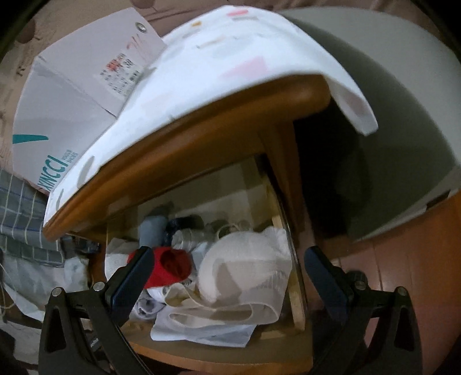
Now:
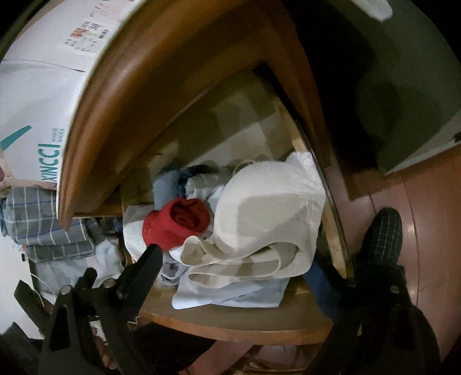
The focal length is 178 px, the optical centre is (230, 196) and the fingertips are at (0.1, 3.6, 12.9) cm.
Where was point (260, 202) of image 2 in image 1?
[239, 265]
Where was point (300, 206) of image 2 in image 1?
[271, 274]
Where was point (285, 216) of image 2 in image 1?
[258, 280]
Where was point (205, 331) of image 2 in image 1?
[178, 361]
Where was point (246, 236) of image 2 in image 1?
[224, 290]
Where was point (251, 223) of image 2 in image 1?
[229, 281]
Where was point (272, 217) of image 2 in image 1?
[247, 279]
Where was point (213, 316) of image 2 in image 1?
[187, 349]
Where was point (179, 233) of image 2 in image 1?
[163, 277]
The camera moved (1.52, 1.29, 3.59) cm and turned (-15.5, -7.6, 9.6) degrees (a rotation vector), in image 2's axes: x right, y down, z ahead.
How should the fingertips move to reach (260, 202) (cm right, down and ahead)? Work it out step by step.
In image 1: (239, 265)
Lens distortion: small
Without the rotation = (239, 265) rotated by (15.5, 7.6, -9.6) degrees = (269, 210)
Disparity in x = 269 − 260 = 9 px, too small to triangulate
Estimated depth ≈ 14.0 cm
Right of the camera = (x − centre x) × depth ÷ focal length = (260 − 230) × 14.0 ÷ 178 = 2.4 cm
Down from the camera = (y − centre y) × depth ÷ focal length = (202 − 196) × 14.0 ÷ 178 = 0.5 cm
From the fingertips = (right, down, depth) − fingertips = (2.4, 0.5, 14.0) − (0.1, 3.6, 12.9) = (2.3, -3.1, 1.1) cm
Would the fingertips close on that exact spot? no
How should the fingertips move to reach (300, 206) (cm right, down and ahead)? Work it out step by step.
In image 1: (271, 274)
Lens distortion: small
Without the rotation = (271, 274) rotated by (15.5, 7.6, -9.6) degrees = (301, 214)
Disparity in y = 214 − 206 = 8 px, too small to triangulate
Estimated depth ≈ 12.7 cm
Right of the camera ≈ 5.3 cm
Down from the camera ≈ 0.8 cm
From the fingertips = (right, down, depth) − fingertips = (5.3, 0.8, 12.7) − (0.1, 3.6, 12.9) = (5.2, -2.8, -0.2) cm
Would the fingertips close on that exact spot? no
